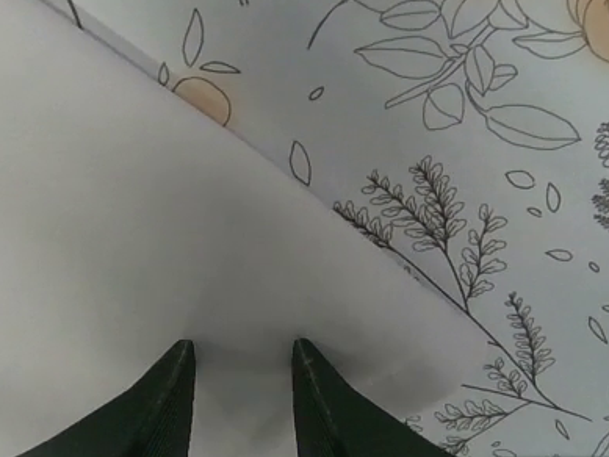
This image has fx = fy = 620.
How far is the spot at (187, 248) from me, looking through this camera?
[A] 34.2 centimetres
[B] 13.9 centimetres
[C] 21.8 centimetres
B
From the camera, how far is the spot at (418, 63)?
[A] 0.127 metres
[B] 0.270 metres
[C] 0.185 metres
A
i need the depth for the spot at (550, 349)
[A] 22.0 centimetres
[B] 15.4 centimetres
B
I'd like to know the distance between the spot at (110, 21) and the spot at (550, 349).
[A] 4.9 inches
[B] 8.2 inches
A
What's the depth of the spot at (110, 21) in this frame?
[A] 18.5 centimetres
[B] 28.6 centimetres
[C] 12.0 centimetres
C
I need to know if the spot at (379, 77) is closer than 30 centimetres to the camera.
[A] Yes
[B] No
A
